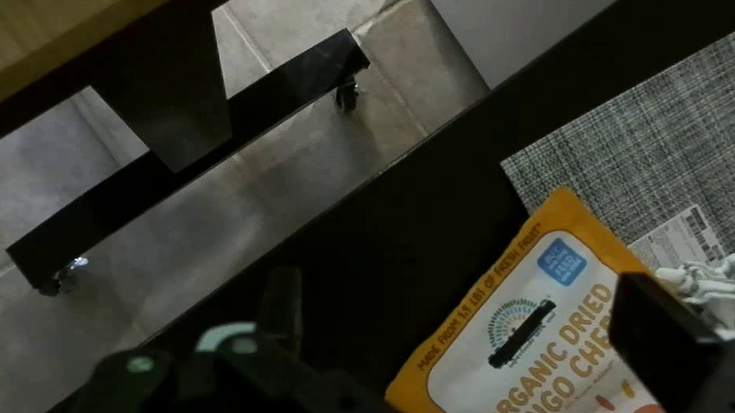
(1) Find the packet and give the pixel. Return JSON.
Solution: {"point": [531, 337]}
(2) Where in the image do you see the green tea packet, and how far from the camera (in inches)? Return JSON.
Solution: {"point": null, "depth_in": null}
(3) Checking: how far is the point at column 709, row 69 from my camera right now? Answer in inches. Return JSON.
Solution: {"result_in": 13.7}
